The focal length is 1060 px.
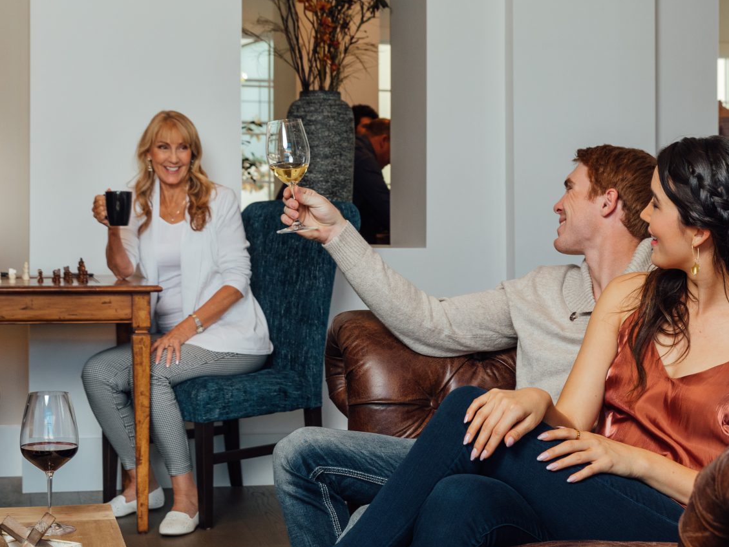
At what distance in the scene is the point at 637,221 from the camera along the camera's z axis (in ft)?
7.19

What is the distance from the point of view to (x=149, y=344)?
303 cm

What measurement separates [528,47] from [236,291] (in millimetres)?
1388

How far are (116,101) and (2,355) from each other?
1.12 metres

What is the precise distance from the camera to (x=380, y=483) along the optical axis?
1.93 metres

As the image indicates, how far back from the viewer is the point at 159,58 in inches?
142

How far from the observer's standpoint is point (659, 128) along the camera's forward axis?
4.09 meters

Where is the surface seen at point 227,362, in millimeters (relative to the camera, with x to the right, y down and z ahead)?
(-418, 271, 3249)

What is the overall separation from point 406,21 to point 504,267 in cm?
105

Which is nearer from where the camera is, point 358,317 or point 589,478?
point 589,478

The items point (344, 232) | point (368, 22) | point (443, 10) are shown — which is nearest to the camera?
point (344, 232)

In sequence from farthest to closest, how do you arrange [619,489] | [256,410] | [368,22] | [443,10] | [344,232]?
1. [368,22]
2. [443,10]
3. [256,410]
4. [344,232]
5. [619,489]

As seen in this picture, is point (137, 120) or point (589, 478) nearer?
point (589, 478)

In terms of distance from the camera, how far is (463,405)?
1.63 m

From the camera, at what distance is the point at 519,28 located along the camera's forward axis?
378 cm

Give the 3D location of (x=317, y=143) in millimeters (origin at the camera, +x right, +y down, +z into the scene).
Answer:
(-177, -494, 4035)

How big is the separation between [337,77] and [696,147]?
2667 millimetres

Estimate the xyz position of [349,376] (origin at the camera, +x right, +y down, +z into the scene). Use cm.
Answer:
(-3, 22, 227)

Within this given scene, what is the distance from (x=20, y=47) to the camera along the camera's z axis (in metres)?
4.05

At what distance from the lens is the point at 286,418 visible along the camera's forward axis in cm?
386

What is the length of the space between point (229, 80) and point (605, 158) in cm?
177

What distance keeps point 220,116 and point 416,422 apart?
176cm

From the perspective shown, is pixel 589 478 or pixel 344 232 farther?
pixel 344 232
